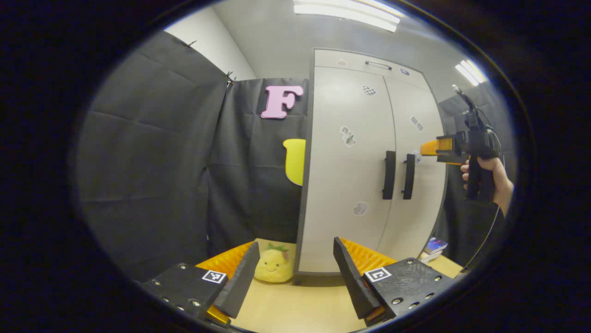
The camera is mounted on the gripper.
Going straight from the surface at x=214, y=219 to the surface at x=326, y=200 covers 0.865 m.
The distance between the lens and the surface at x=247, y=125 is 0.924 m.
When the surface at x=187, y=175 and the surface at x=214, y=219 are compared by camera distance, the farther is the surface at x=214, y=219.
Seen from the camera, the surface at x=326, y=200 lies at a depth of 0.385 m.
